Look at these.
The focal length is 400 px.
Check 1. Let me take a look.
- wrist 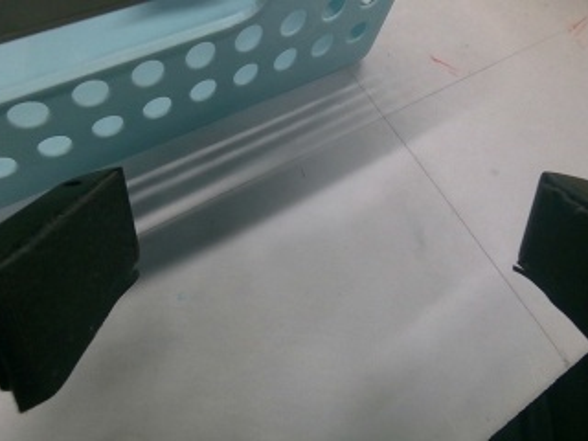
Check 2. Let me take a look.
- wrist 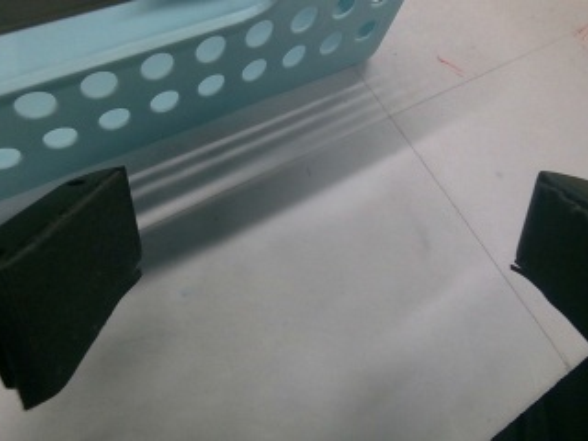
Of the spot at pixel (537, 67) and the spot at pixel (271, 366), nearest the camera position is the spot at pixel (271, 366).
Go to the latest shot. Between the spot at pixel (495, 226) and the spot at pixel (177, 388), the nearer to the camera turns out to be the spot at pixel (177, 388).
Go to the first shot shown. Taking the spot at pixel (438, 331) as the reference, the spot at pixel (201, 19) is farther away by 3.1 cm.
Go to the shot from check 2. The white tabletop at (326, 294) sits 12.6 cm from the camera.
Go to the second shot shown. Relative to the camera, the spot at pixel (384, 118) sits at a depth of 15.5 cm.
